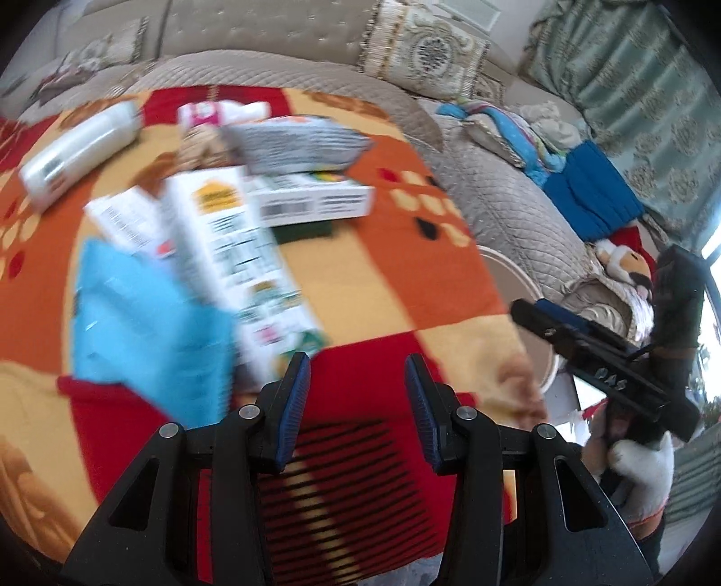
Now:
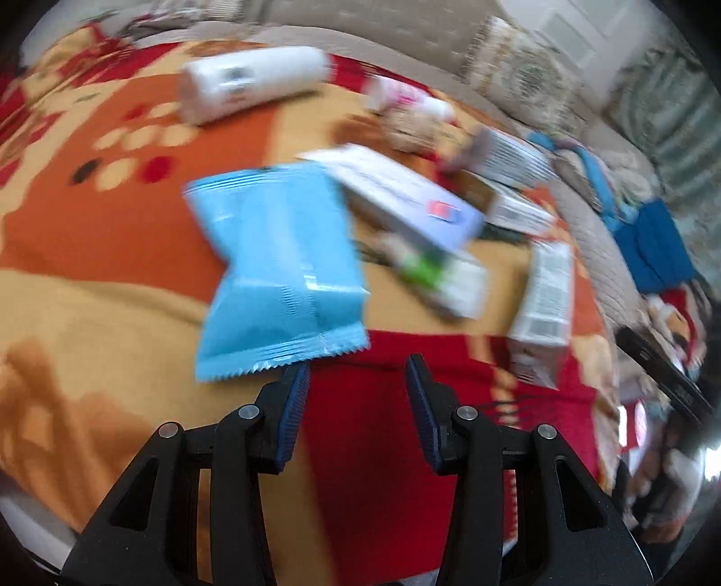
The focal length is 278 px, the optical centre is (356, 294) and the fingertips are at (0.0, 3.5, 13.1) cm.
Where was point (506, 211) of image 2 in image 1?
[284, 207]
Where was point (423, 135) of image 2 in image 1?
[202, 156]
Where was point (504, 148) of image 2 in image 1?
[272, 136]
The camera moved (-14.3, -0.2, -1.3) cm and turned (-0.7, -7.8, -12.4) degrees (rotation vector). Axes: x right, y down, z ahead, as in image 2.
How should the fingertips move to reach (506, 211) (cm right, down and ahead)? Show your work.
Same point in image 1: (284, 207)
Lens distortion: too large to triangulate
Depth by eye ≈ 20.1 cm
Right of the camera ≈ 12.5 cm
Down from the camera ≈ -6.9 cm
From the fingertips = (right, down, depth) − fingertips = (12.5, -6.9, 20.1) − (0.0, 3.5, 13.1) = (12.5, -10.4, 7.0) cm
Would the fingertips close on that exact spot? no
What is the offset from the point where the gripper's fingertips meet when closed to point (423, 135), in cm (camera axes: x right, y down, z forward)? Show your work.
Same point in image 1: (202, 156)
Lens distortion: too large to triangulate
Depth by eye ≈ 22.8 cm
Right of the camera ≈ 6.4 cm
Down from the camera ≈ -15.1 cm
From the fingertips = (right, down, depth) − fingertips = (6.4, -15.1, 22.8) − (0.0, 3.5, 13.1) = (6.4, -18.6, 9.7) cm
Would the fingertips close on that exact spot? no
